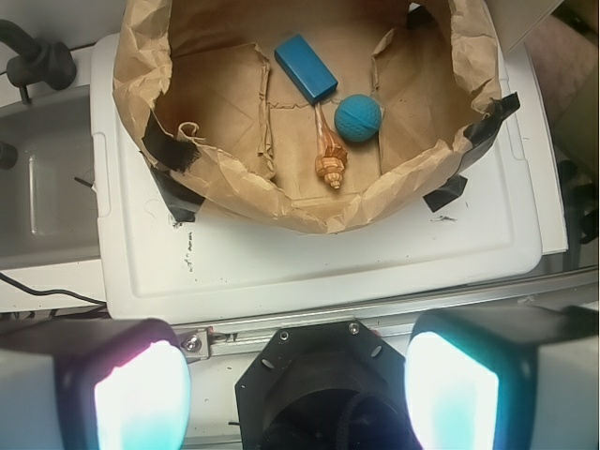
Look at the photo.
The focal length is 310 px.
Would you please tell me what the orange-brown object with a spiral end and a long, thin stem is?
It is a seashell.
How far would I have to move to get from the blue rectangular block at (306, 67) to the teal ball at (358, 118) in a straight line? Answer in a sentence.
The direct distance between the blue rectangular block at (306, 67) and the teal ball at (358, 118) works out to 7.5 cm.
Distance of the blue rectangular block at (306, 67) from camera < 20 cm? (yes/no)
No
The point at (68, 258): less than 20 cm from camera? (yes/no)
No
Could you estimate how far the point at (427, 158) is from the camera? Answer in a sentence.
Seen from the camera, the point at (427, 158) lies at a depth of 16.5 cm.
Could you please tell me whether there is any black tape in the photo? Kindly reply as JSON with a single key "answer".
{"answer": "yes"}
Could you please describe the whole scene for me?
An open brown paper container, with black tape around its edge, sits on a white surface and holds a blue block, a blue textured ball and an orange-brown seashell. A grey sink with a dark faucet is on the left. Parts of the gripper, with two brightly glowing pads, show along the bottom of the view.
